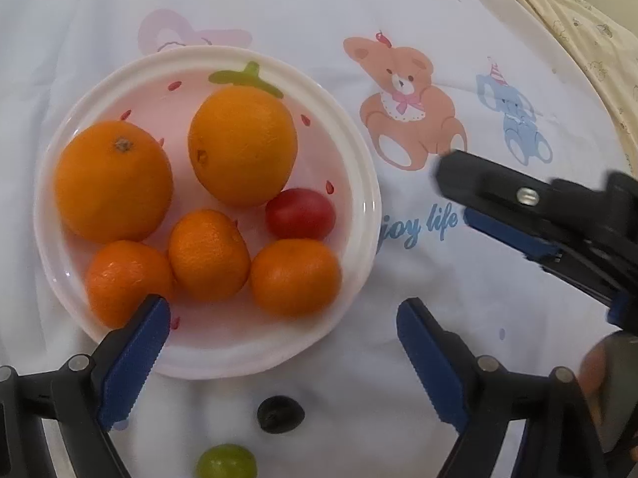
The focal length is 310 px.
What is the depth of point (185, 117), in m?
0.183
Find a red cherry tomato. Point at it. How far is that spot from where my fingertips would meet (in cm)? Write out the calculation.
Where the fingertips would meet: pixel (282, 296), depth ~ 13.1 cm
Red cherry tomato: pixel (300, 213), depth ~ 16.0 cm
Forward = object depth - fingertip depth = 16.0 - 13.1 = 2.9 cm
Right of the fingertips ~ 1.0 cm
Down from the fingertips ~ -3.7 cm
Distance = sqrt(forward**2 + right**2 + down**2) = sqrt(2.9**2 + 1.0**2 + (-3.7)**2) = 4.8 cm
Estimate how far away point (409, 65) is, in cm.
23.5
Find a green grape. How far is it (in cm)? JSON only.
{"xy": [226, 469], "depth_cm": 11.5}
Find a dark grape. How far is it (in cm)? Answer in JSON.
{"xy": [280, 413], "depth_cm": 13.5}
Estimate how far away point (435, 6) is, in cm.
29.0
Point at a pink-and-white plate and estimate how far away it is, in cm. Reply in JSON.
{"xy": [359, 175], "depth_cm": 18.2}
